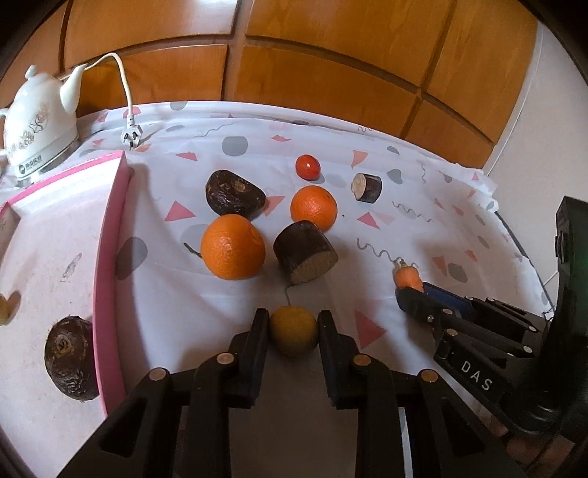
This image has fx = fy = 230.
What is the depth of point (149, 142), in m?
0.239
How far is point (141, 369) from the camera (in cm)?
8.5
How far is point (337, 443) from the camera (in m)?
0.085
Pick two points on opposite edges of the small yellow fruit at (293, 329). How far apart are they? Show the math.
True size ≈ 2.8 cm
Opposite edges: (291, 305), (296, 358)
Size in pixels = √((296 - 291)² + (358 - 305)²) = 53 px
